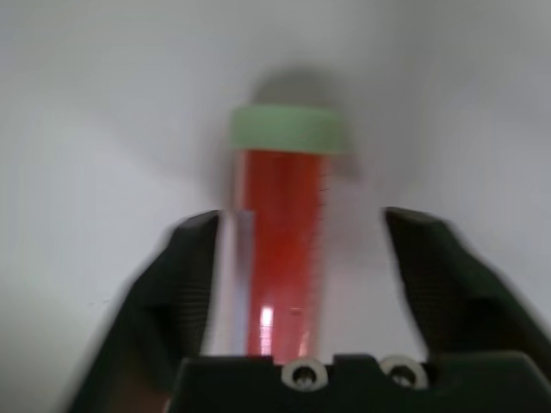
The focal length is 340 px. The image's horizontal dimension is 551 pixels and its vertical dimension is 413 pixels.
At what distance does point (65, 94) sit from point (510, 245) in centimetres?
15.8

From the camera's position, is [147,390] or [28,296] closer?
[147,390]

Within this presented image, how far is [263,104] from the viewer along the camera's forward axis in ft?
0.362

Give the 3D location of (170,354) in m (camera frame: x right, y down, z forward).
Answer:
(-0.021, 0.031, 0.070)

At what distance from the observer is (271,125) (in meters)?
0.088

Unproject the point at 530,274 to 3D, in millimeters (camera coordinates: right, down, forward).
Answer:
(87, 23, 115)

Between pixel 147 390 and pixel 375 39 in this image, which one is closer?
pixel 147 390

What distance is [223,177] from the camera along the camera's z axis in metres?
0.116

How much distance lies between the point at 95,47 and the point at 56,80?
0.059 feet

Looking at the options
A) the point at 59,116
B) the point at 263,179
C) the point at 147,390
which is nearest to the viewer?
the point at 147,390

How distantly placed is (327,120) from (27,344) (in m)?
0.139

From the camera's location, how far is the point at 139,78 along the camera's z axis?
11.3 centimetres

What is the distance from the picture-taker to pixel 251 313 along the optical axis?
104mm

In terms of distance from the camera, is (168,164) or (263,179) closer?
(263,179)

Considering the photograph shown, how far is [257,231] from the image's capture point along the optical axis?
3.94 inches

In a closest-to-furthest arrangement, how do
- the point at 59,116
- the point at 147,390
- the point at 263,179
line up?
the point at 147,390, the point at 263,179, the point at 59,116

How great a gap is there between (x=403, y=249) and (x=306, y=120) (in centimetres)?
4.4

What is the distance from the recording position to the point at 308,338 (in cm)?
11.5

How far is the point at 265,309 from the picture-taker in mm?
103

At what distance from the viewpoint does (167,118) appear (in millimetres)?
114

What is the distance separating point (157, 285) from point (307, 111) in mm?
56

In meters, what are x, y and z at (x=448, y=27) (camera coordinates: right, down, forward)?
(0.054, -0.055, 0.105)

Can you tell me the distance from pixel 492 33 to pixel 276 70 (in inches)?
2.66
